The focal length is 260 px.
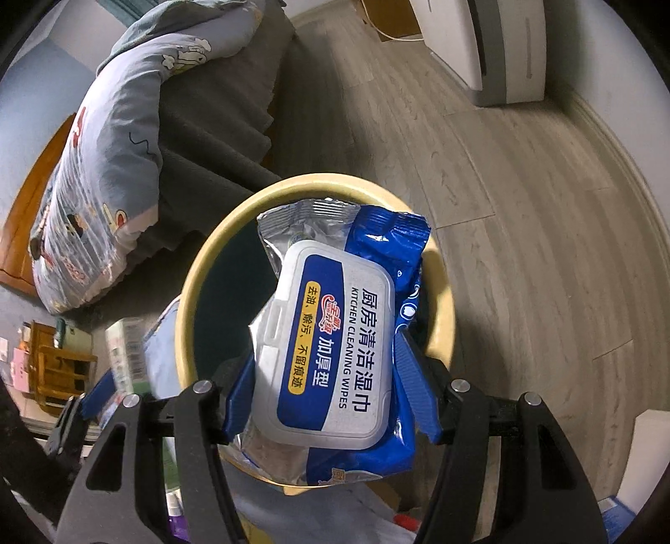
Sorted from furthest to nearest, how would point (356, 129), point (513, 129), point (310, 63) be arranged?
1. point (310, 63)
2. point (356, 129)
3. point (513, 129)

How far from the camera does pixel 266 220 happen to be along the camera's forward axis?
12.9 cm

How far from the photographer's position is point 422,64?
1.979ft

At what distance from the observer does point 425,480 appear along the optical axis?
0.29 meters

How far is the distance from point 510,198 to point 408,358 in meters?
0.45

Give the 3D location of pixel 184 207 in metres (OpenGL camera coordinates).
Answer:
(-0.250, 0.113, -0.377)

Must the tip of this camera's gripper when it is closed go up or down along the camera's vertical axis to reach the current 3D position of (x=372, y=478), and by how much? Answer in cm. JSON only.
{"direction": "down", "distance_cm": 5.4}

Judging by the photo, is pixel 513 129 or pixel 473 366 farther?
pixel 513 129

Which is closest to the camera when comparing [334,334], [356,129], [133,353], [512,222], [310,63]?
[334,334]

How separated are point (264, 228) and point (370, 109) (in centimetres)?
66.5

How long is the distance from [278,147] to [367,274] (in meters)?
0.73

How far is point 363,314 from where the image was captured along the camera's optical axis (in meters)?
0.11

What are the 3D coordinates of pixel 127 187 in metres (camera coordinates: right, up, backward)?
(-0.223, 0.095, -0.204)

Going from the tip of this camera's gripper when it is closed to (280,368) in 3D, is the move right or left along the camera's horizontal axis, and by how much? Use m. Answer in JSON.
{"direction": "left", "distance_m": 0.021}

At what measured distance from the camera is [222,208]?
16.05 inches

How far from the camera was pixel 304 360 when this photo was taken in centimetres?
9.6

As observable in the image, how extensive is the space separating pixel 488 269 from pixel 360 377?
0.37 m

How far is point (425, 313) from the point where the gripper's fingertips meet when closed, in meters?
0.06

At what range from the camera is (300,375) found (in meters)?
0.09

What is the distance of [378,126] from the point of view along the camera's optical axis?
573 millimetres

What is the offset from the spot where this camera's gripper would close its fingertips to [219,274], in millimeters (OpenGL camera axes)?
(-124, 36, -135)

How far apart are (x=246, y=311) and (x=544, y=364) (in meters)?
0.45

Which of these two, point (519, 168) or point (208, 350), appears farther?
point (519, 168)

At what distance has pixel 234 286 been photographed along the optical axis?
282mm

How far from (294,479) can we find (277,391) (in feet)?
0.15

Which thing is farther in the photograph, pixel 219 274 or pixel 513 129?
pixel 513 129

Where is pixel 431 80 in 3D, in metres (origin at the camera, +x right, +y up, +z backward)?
(0.297, 0.576, -0.561)
